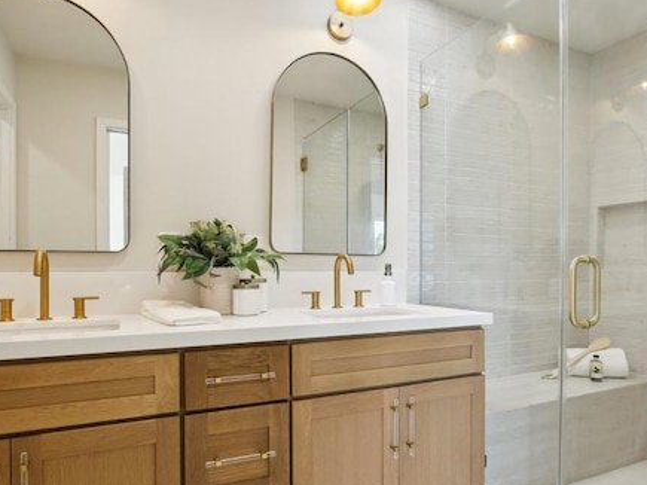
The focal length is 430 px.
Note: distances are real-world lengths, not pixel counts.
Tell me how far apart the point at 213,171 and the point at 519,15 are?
1.55 meters

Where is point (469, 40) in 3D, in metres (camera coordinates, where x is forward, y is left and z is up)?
(2.20, -0.72, 1.00)

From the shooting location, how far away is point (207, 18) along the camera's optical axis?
1.83 meters

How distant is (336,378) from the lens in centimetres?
137

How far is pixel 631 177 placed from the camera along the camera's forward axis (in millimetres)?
1928

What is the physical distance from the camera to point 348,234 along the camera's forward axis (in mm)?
2062

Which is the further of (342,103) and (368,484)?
(342,103)

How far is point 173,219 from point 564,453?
1.87m

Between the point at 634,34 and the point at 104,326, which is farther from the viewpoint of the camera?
the point at 634,34

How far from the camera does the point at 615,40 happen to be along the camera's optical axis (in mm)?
1936

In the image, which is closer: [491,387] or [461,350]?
[461,350]

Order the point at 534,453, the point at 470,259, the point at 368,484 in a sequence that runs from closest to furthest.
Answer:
the point at 368,484 < the point at 534,453 < the point at 470,259

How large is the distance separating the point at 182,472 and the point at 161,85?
4.58 ft

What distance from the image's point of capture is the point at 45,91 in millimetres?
1580

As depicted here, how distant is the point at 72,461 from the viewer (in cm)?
106

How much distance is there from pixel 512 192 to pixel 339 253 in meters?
0.89

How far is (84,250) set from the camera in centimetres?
158

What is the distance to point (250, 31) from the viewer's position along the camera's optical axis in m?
1.91

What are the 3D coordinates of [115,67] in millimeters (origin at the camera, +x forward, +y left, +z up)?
(1664, 784, 655)

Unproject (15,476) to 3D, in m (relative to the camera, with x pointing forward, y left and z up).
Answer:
(1.01, 0.73, -0.56)

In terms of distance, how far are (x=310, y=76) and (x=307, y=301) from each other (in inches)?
40.4

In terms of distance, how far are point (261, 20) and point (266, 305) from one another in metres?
1.24

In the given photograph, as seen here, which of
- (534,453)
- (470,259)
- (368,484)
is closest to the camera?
(368,484)
